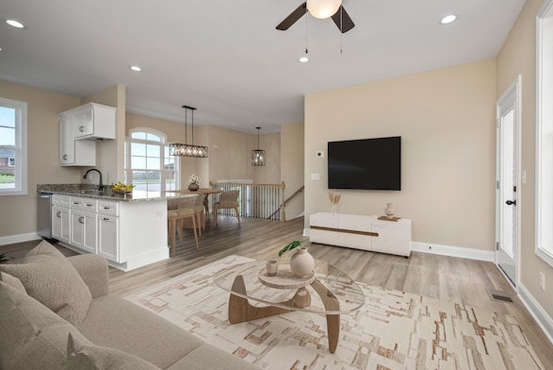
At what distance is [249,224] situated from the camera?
6392 mm

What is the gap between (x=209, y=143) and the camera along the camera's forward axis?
26.3 feet

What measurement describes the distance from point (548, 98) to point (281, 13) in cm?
247

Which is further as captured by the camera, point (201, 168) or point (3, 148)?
point (201, 168)

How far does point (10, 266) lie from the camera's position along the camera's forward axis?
3.96ft

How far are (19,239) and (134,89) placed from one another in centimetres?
333

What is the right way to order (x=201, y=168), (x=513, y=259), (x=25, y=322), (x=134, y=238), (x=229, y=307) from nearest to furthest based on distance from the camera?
(x=25, y=322) < (x=229, y=307) < (x=513, y=259) < (x=134, y=238) < (x=201, y=168)

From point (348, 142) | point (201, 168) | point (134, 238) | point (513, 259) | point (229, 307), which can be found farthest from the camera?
point (201, 168)

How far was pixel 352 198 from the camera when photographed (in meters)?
4.47

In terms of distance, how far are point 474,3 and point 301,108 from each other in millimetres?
3908

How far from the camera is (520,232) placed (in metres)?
2.42

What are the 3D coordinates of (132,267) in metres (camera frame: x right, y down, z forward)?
(-1.85, 1.06, 3.35)

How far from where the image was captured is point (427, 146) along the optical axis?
3.79 metres

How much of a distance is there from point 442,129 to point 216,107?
4.67 m

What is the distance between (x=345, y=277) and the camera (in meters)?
1.95

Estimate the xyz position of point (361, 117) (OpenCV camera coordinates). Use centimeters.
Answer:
(150, -119, 434)

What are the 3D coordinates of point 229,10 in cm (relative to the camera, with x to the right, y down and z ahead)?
(-46, -172, 247)

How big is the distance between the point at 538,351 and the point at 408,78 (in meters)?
3.60

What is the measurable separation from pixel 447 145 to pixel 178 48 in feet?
13.1

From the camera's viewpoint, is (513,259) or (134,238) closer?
(513,259)

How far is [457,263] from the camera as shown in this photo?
3344 millimetres

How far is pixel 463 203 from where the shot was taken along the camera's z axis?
11.7 ft

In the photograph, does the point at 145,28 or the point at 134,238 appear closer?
the point at 145,28
